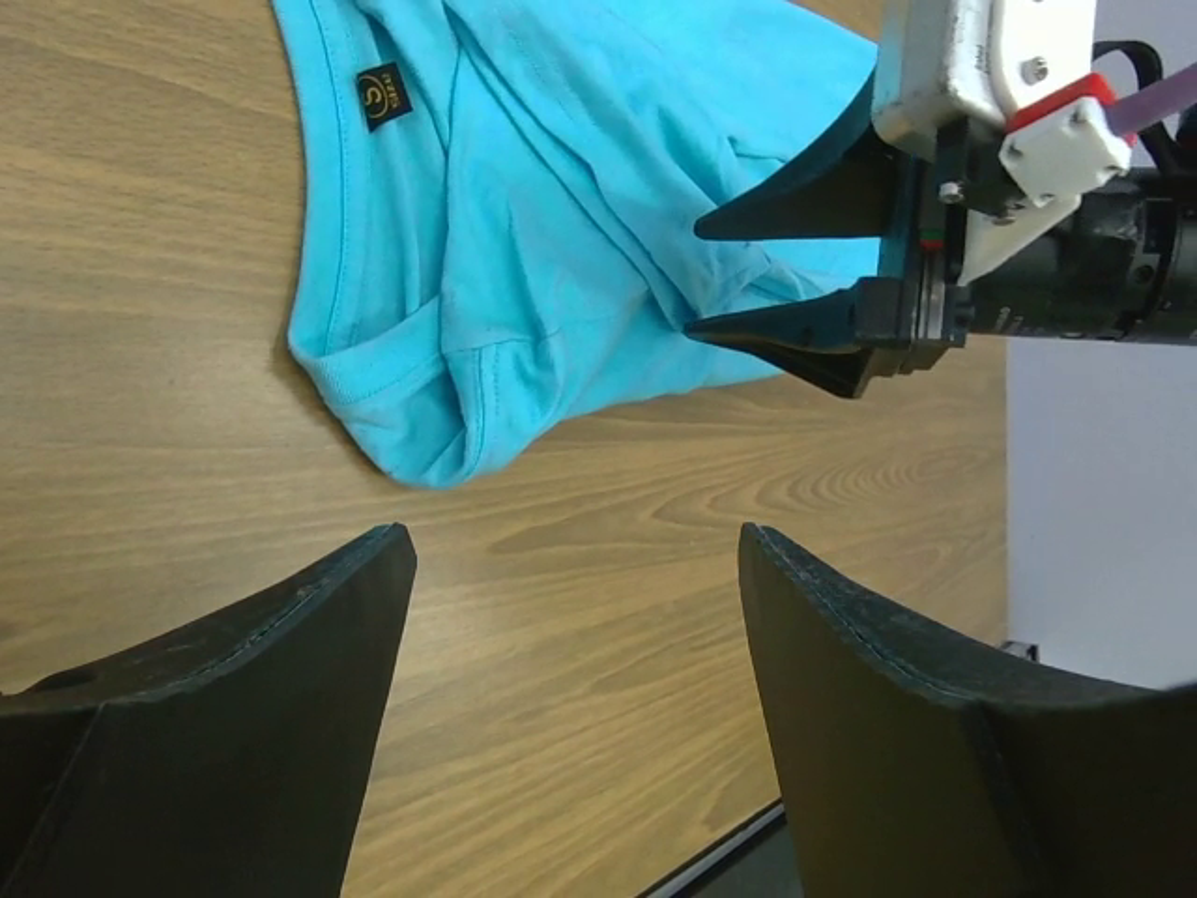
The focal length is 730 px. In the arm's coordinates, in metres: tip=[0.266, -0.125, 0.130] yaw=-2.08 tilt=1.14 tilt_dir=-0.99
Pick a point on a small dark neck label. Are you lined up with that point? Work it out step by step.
Small dark neck label: at (384, 98)
Where the gripper would land if it went straight down: (318, 524)
Gap right in the image: about 0.013 m
Gap up in the image: about 0.141 m
Image right, in the arm's axes = (cos(yaw), sin(yaw)) = (cos(-2.08), sin(-2.08)) = (-0.487, -0.873)
Image up, in the arm's axes = (-sin(yaw), cos(yaw)) = (0.873, -0.487)
Move = gap right * image right + gap up * image up = 0.013 * (-0.487, -0.873) + 0.141 * (0.873, -0.487) = (0.117, -0.080) m
Target = tip + move = (0.266, -0.125) + (0.117, -0.080) = (0.383, -0.205) m
Length of the move = sqrt(0.117^2 + (-0.080)^2) = 0.142 m
Lined up (within 0.02 m)? 0.142 >= 0.02, so no
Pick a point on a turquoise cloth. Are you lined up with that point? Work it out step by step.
Turquoise cloth: at (505, 275)
Where the gripper would land if it went straight down: (318, 524)
Gap right in the image: about 0.059 m
Gap up in the image: about 0.089 m
Image right, in the arm's axes = (cos(yaw), sin(yaw)) = (cos(-2.08), sin(-2.08)) = (-0.487, -0.873)
Image up, in the arm's axes = (-sin(yaw), cos(yaw)) = (0.873, -0.487)
Move = gap right * image right + gap up * image up = 0.059 * (-0.487, -0.873) + 0.089 * (0.873, -0.487) = (0.049, -0.095) m
Target = tip + move = (0.266, -0.125) + (0.049, -0.095) = (0.315, -0.220) m
Length of the move = sqrt(0.049^2 + (-0.095)^2) = 0.107 m
Lined up (within 0.02 m)? 0.107 >= 0.02, so no
